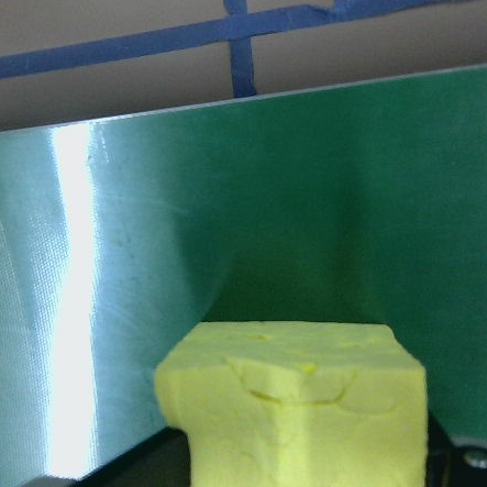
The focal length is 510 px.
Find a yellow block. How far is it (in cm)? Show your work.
Position in the image: (292, 406)
Endpoints: (158, 404), (427, 404)
Size in the image = 427 - 158 = 269 px
Physical size ≈ 6.4 cm
Distance = focal length * physical size / size in the image = 510 * 6.4 / 269 = 12.1 cm
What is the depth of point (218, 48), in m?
0.22
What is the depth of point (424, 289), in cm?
16.0
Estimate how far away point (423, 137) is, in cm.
15.5
